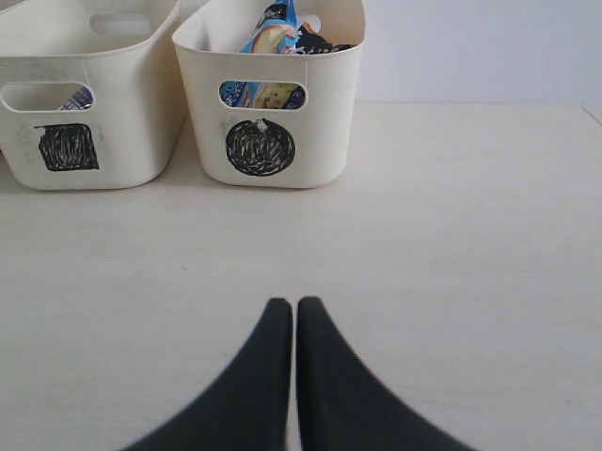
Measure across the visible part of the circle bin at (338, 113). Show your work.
Real size ≈ 15.8 cm
Edge pixels: (186, 94), (355, 94)
Size in the image = 355 - 186 = 169 px
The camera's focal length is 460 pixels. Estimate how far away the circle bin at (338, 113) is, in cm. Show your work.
Depth = focal length × real size / size in the image = 460 × 15.8 / 169 = 43.0 cm
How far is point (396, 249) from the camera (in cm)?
39.9
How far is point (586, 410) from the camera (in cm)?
27.8
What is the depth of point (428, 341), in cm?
32.0
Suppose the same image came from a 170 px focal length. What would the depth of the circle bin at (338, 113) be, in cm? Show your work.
Depth = focal length × real size / size in the image = 170 × 15.8 / 169 = 15.9 cm
